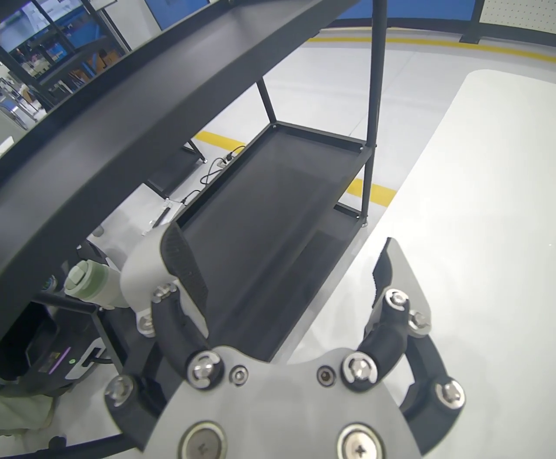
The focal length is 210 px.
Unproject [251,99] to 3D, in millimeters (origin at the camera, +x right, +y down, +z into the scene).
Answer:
(-252, -1045, 1631)

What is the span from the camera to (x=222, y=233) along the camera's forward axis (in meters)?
0.561

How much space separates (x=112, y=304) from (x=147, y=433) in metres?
0.600

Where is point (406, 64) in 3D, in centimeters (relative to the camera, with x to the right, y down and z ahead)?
(89.2, -120.1, 141.4)

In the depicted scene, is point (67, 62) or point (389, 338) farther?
point (67, 62)

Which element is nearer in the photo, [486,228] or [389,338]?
[389,338]

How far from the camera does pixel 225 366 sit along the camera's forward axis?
2.33 inches

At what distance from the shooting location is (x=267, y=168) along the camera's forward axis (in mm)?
637

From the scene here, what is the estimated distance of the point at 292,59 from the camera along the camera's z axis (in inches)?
72.60

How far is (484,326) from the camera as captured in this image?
0.131 metres

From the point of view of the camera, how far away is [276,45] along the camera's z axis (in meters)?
0.199

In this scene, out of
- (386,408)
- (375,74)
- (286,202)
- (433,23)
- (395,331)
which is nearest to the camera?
(386,408)

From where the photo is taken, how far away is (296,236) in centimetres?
49.6

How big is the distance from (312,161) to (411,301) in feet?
1.846

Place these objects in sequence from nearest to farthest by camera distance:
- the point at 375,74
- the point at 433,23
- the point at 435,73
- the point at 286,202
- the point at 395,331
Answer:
the point at 395,331, the point at 375,74, the point at 286,202, the point at 435,73, the point at 433,23

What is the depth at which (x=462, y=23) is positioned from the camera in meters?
1.332

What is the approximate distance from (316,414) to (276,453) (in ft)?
0.041

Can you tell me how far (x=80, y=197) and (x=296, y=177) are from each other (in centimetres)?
50.5

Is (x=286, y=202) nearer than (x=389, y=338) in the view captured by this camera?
No

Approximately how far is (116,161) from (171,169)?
4.393 feet

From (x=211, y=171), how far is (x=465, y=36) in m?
2.162

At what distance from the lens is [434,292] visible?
0.493 feet

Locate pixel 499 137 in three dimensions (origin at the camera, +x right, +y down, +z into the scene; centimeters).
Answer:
(22.8, -9.8, 19.9)
